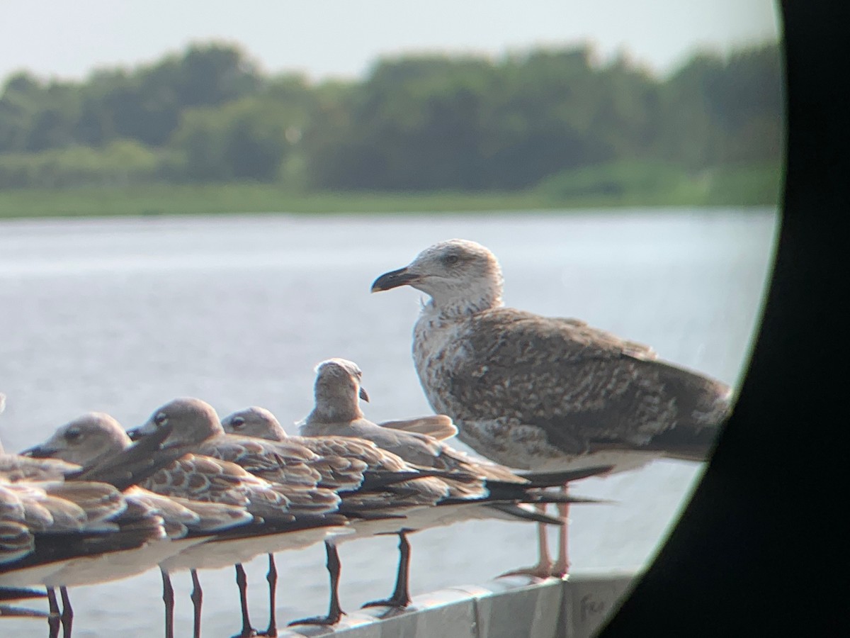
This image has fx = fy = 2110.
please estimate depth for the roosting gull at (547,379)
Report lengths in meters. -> 2.631 meters
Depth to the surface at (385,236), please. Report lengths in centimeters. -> 260.6 centimeters
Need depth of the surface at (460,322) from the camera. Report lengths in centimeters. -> 260.0 centimeters
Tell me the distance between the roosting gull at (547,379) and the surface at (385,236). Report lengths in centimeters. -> 27.0 centimeters
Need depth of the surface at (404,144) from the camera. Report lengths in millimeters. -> 2654 millimeters
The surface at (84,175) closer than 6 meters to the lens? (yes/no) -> yes
